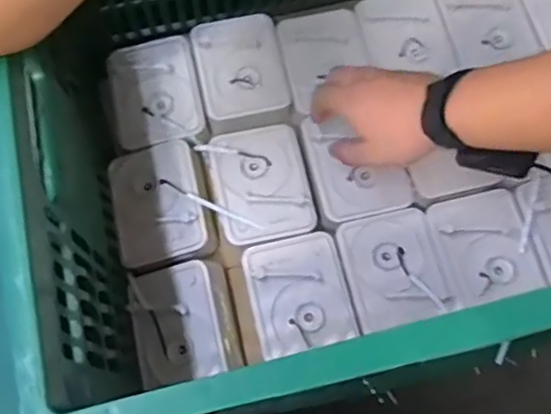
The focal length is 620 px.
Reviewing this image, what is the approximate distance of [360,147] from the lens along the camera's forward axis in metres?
0.584

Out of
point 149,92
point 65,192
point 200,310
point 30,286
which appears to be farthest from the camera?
point 149,92

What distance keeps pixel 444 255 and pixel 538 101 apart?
23.2cm

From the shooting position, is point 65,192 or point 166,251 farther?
point 166,251

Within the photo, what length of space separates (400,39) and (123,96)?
1.060 ft

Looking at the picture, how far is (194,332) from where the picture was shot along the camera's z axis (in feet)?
1.976

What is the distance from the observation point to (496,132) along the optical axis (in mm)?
472

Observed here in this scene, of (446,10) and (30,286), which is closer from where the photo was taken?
(30,286)

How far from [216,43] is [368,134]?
0.232m

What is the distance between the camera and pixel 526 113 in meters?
0.450

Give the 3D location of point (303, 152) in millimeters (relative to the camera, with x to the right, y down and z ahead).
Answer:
(30, -60, 671)

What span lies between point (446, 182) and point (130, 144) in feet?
1.124

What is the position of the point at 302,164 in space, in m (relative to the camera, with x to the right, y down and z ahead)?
(0.028, -0.047, 0.663)

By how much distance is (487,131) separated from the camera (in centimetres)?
47.7

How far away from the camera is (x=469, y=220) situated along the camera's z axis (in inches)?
25.45

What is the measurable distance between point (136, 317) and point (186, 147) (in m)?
0.185

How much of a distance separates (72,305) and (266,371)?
0.178 metres

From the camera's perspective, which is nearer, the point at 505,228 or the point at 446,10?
the point at 505,228

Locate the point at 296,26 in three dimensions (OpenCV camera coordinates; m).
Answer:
(0.024, -0.209, 0.704)

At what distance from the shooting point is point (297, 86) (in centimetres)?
69.0

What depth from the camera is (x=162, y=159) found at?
658 millimetres

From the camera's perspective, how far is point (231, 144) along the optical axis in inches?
26.17

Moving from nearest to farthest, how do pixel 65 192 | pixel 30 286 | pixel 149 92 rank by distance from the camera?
pixel 30 286 < pixel 65 192 < pixel 149 92
